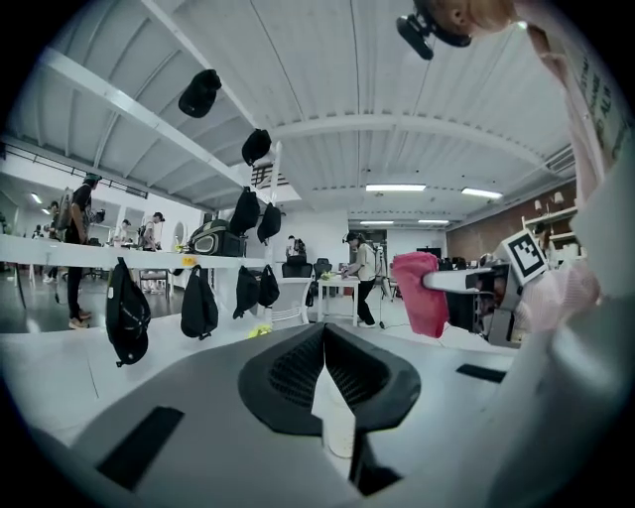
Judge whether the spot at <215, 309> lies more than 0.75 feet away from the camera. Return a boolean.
true
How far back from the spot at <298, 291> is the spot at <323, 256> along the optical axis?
11.2 feet
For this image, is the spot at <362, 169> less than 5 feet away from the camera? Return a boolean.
false
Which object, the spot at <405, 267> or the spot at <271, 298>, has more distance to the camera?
the spot at <271, 298>
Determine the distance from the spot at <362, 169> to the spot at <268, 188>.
8.9 feet
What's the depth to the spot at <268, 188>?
13.4 feet
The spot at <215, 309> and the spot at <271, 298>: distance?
1.5 feet
